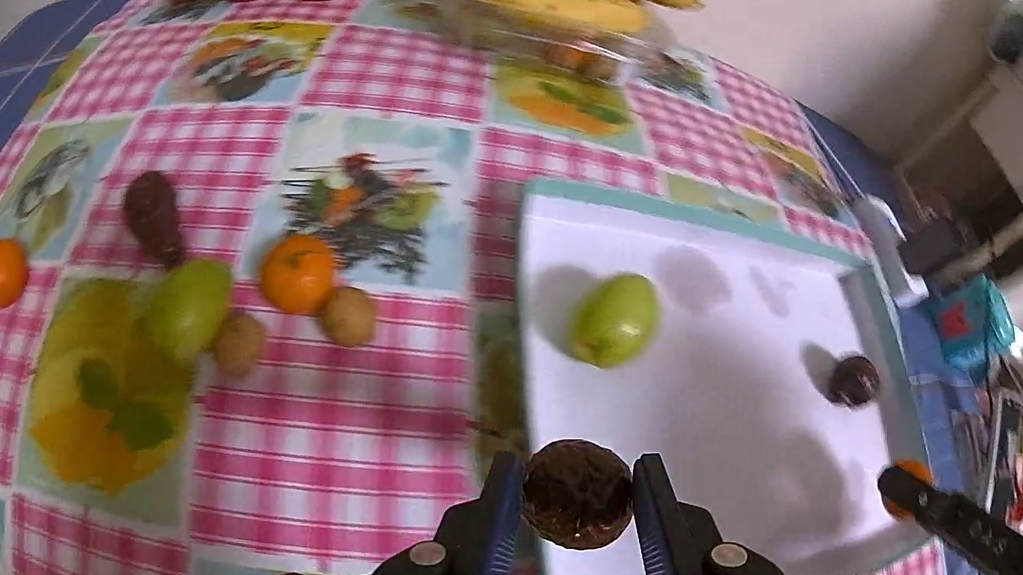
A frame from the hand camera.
Taking the top-left corner as the origin, which would have the minimum y pixel coordinate, the dark brown fruit at <578, 488> or the green fruit at <617, 318>?
the green fruit
Trimming one side off the image so that the white tray at <762, 308> stays in, which side goes, the left or right?
left
Which of the dark brown fruit at <578, 488> or the orange at <296, 269> would a ball rolled straight from the camera at constant speed hit first, if aimed at each in turn?
the dark brown fruit
Which way would a fan aimed from the green fruit at <617, 318> at the orange at <296, 269> push the air, left or right as seen by the camera?
left
If the orange at <296, 269> were pushed straight toward the dark brown fruit at <578, 488>, which way would it move from the camera's view, right or left?
right
